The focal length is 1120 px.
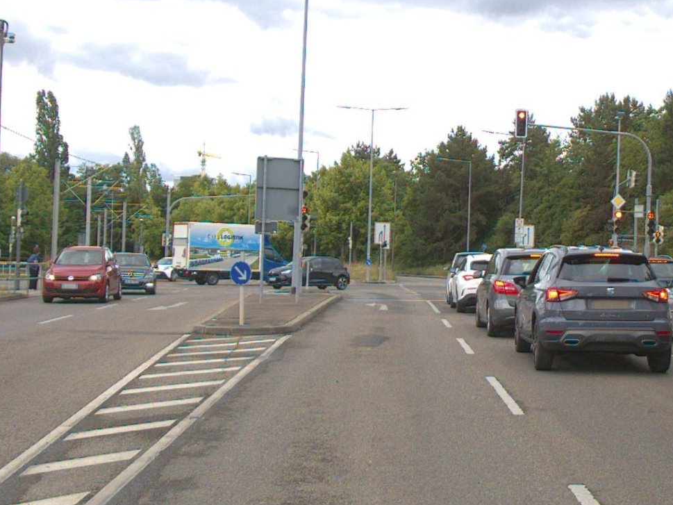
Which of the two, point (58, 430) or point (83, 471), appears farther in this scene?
point (58, 430)

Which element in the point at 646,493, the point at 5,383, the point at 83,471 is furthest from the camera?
the point at 5,383

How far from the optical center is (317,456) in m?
8.31

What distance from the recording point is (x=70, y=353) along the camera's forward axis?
16.1 meters

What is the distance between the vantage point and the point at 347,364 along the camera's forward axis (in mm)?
14825

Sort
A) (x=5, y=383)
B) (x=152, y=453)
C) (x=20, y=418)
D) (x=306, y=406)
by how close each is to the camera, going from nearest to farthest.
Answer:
(x=152, y=453), (x=20, y=418), (x=306, y=406), (x=5, y=383)

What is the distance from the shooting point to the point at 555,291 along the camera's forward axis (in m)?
13.7

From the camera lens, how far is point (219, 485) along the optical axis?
7.32m

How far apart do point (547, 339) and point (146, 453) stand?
6.66 meters

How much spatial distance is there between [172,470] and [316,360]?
7.69 m

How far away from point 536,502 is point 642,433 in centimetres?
293

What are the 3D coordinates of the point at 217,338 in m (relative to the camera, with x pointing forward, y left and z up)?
(19.39, 2.03, -1.40)

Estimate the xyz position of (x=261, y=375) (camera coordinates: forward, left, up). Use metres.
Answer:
(13.59, 0.90, -1.41)

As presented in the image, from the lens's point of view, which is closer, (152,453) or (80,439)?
(152,453)

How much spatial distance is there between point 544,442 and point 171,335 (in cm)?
1221

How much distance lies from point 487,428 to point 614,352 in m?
5.24

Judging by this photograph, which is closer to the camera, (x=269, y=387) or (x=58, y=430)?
(x=58, y=430)

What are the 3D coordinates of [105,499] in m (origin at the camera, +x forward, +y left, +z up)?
(6.98, 1.40, -1.43)

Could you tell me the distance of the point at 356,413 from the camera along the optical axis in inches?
407

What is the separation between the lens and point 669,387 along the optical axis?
12.4 meters

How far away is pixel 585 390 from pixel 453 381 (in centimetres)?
154

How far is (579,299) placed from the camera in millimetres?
13559

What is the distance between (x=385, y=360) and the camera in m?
15.3
